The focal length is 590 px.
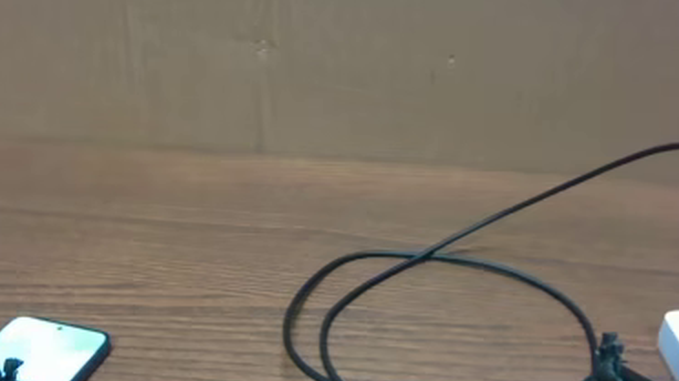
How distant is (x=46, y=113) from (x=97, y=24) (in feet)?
0.440

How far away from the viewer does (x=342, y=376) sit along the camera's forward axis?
0.355 m

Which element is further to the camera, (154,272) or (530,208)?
(530,208)

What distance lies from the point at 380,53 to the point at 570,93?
0.189 meters

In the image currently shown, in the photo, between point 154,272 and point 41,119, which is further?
point 41,119

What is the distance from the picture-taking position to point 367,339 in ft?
1.259

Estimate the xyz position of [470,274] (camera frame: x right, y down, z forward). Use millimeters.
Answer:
(97, 63, 453)

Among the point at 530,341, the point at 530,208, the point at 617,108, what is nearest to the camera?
the point at 530,341

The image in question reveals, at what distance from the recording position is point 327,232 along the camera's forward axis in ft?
1.655

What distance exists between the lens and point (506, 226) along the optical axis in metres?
0.518

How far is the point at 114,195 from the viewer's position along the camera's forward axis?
558mm

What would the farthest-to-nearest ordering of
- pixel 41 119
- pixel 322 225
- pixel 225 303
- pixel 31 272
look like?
pixel 41 119 > pixel 322 225 > pixel 31 272 > pixel 225 303

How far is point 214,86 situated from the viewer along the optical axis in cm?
63.2

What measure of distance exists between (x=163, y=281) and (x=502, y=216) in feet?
0.970

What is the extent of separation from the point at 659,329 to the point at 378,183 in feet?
0.898

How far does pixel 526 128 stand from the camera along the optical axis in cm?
60.7

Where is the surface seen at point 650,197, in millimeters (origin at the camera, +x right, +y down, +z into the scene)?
(293, 7, 575)

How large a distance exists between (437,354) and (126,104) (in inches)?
18.06

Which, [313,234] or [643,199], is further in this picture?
[643,199]

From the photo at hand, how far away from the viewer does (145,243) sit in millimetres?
483

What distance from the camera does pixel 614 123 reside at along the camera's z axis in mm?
594

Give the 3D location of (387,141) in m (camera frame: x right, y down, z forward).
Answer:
(0.050, -0.053, 0.632)

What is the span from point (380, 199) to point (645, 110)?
272 millimetres
